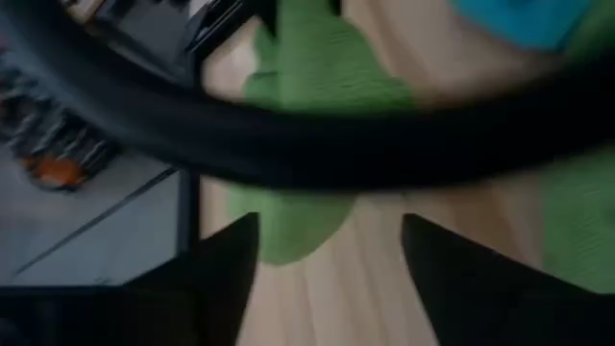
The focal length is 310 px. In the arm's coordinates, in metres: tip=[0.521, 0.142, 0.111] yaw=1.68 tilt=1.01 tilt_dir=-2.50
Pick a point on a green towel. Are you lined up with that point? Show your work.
Green towel: pixel (319, 75)
Going straight down, the gripper lands at: (443, 272)
Gap right in the picture: about 0.016 m, ignoring height (the point only appears left of the landing spot because of the viewpoint)
Gap up in the picture: about 0.041 m
Picture right, in the arm's axes = (cos(yaw), sin(yaw)) = (cos(1.68), sin(1.68)) = (-0.109, 0.994)
Picture up, in the arm's axes = (-sin(yaw), cos(yaw)) = (-0.994, -0.109)
Move = gap right * picture right + gap up * picture up = 0.016 * (-0.109, 0.994) + 0.041 * (-0.994, -0.109) = (-0.042, 0.011) m
Goal = tip + move = (0.521, 0.142) + (-0.042, 0.011) = (0.479, 0.153) m
Distance to move = sqrt((-0.042)^2 + 0.011^2) = 0.043 m
Lined up (within 0.02 m)? 0.043 >= 0.02, so no
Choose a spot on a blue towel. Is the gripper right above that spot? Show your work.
Blue towel: pixel (534, 23)
Going straight down, the gripper lands at: (443, 272)
Gap right in the picture: about 0.085 m
Gap up in the picture: about 0.131 m
Picture right, in the arm's axes = (cos(yaw), sin(yaw)) = (cos(1.68), sin(1.68)) = (-0.109, 0.994)
Picture up, in the arm's axes = (-sin(yaw), cos(yaw)) = (-0.994, -0.109)
Move = gap right * picture right + gap up * picture up = 0.085 * (-0.109, 0.994) + 0.131 * (-0.994, -0.109) = (-0.139, 0.070) m
Goal = tip + move = (0.521, 0.142) + (-0.139, 0.070) = (0.382, 0.212) m
Distance to move = sqrt((-0.139)^2 + 0.070^2) = 0.156 m
Lined up (within 0.02 m)? 0.156 >= 0.02, so no
